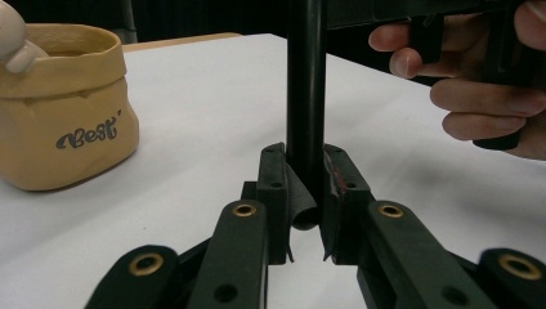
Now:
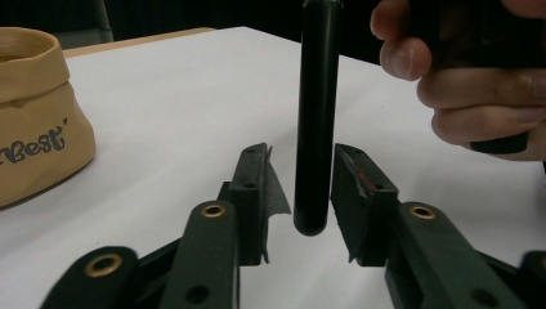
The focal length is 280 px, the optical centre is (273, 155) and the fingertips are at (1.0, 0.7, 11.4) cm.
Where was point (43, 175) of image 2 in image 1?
[95, 162]
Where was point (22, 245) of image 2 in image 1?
[77, 224]
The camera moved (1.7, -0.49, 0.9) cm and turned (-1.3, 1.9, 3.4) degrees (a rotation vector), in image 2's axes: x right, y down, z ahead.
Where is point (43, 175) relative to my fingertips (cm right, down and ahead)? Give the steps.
Same point in image 1: (95, 162)
Lens distortion: small
Without the rotation = (95, 162) rotated by (1.3, -1.9, -3.4) degrees = (82, 167)
Parallax in x = 82 - 43 = 39 px
Pixels from centre = 82 - 273 = -191 px
Depth = (focal length × move right - pixels from centre × move ahead) / parallax = (280 × 1.7 - (-191) × 0.9) / 39 = (476 - (-171.9)) / 39 = 647.9 / 39 = 16.6 cm
Right of the camera ≈ -13.8 cm
Down from the camera ≈ 1.2 cm
From the fingertips = (right, down, depth) - fingertips = (-13.8, 1.2, 16.6) - (1.0, 0.7, 11.4) = (-14.8, 0.5, 5.2) cm
Between the fingers? no
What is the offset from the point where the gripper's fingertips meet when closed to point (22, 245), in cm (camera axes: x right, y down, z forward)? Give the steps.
Same point in image 1: (77, 224)
Lens distortion: small
Without the rotation = (77, 224) rotated by (1.3, -1.9, -3.4) degrees = (68, 231)
Parallax in x = 68 - 22 = 46 px
Pixels from centre = 68 - 273 = -205 px
Depth = (focal length × move right - pixels from centre × move ahead) / parallax = (280 × 1.7 - (-205) × 0.9) / 46 = (476 - (-184.5)) / 46 = 660.5 / 46 = 14.4 cm
Right of the camera = (x - centre x) × depth / focal length = (22 - 273) × 14.4 / 280 = -12.9 cm
Down from the camera = (y - centre y) × depth / focal length = (245 - 155) × 14.4 / 280 = 4.6 cm
From the fingertips = (right, down, depth) - fingertips = (-12.9, 4.6, 14.4) - (1.0, 0.7, 11.4) = (-13.9, 3.9, 3.0) cm
Between the fingers? no
